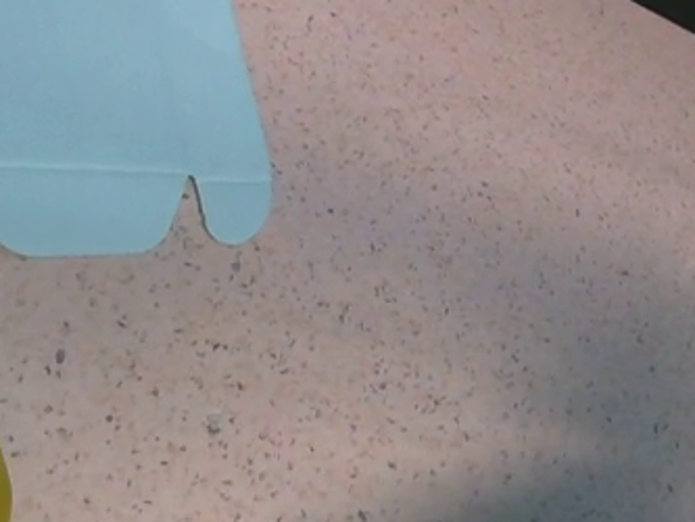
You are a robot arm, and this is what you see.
Check whether point (19,255) lies at a greater depth than point (518,120).
Nope

Tell me how far into the scene point (526,1) sits, measured from the camera. Round it.
~58 centimetres

Between point (518,120) and point (19,255), how far is it? Round it.
~32 centimetres

How far does point (21,255) lie from the point of view of this shot? Round it.
~32 centimetres

Camera-to-point (583,239) range? Round it.
~49 centimetres

Say whether point (656,328) is located less than 23 centimetres from the camera that shot this.
Nope

Depth estimate for point (299,69), please. Round it.
~44 centimetres

